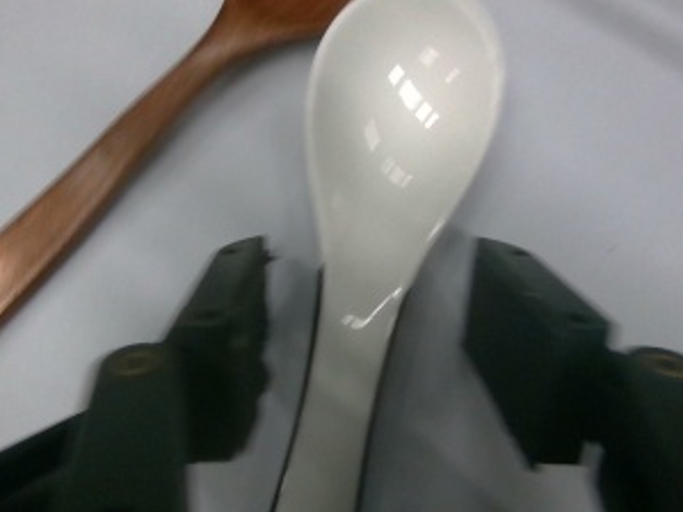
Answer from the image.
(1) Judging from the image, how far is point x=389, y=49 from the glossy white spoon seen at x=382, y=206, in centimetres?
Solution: about 3.0 centimetres
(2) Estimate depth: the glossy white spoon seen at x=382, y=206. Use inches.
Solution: about 3.7 inches
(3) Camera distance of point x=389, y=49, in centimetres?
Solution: about 9.5 centimetres
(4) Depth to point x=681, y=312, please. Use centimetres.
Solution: about 11.8 centimetres
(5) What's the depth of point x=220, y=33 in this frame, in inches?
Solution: about 4.8 inches
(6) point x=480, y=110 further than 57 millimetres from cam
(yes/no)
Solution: yes
